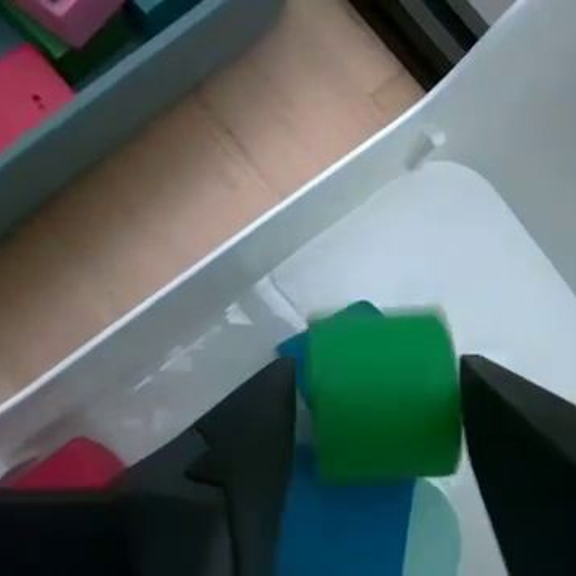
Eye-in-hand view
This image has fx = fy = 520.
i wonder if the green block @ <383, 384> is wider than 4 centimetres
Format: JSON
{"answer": false}
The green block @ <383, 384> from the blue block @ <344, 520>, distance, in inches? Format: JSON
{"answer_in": 1.6}
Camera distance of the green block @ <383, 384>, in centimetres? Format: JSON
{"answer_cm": 9.5}
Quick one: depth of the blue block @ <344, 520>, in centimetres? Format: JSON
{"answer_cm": 11.5}
